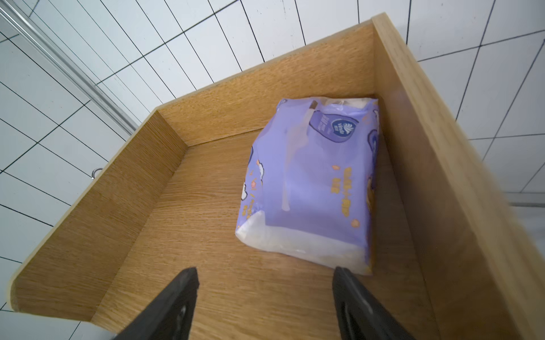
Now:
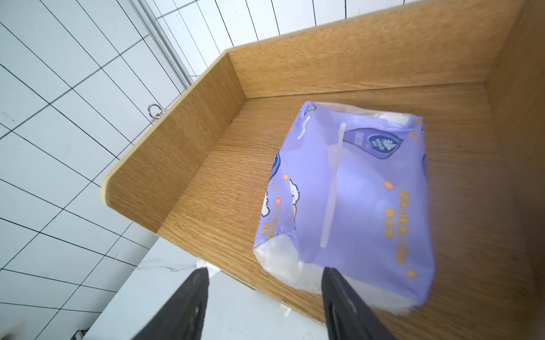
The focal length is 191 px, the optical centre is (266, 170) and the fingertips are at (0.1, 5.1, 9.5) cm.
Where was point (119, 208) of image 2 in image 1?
[33, 308]
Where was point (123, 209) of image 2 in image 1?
[38, 308]
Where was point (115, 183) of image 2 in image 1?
[24, 281]
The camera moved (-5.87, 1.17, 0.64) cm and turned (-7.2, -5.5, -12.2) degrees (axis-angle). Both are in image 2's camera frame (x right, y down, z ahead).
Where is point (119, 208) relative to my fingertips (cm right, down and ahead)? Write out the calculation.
Match in image 1: (33, 308)
Lens distortion: small
Without the rotation = (33, 308) rotated by (7.2, 5.5, 12.2) degrees = (68, 222)
Shift in x = 68 - 119 = -51 px
Pixels from centre = 68 - 266 = -198 px
Depth = (focal length × move right - pixels from centre × move ahead) / shift = (191 × (-5.87) - (-198) × 0.64) / (-51) = (-1121.17 - (-126.72)) / (-51) = -994.45 / (-51) = 19.5 cm
Right of the camera ≈ -15.0 cm
Down from the camera ≈ 3.6 cm
Offset = (right, down, depth) - fingertips = (-15.0, 3.6, 19.5) - (0.1, 5.1, 9.5) = (-15.1, -1.5, 10.0) cm
Is that point where the fingertips would close? no
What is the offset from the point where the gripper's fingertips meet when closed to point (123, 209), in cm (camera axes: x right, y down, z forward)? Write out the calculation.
Match in image 1: (38, 308)
Lens distortion: small
Without the rotation = (38, 308) rotated by (7.2, 5.5, 12.2) degrees = (72, 223)
Shift in x = 72 - 123 = -51 px
Pixels from centre = 72 - 266 = -194 px
Depth = (focal length × move right - pixels from centre × move ahead) / shift = (191 × (-5.87) - (-194) × 0.64) / (-51) = (-1121.17 - (-124.16)) / (-51) = -997.01 / (-51) = 19.5 cm
Right of the camera ≈ -14.7 cm
Down from the camera ≈ 3.8 cm
Offset = (right, down, depth) - fingertips = (-14.7, 3.8, 19.5) - (0.1, 5.1, 9.5) = (-14.8, -1.3, 10.0) cm
Is that point where the fingertips would close? no
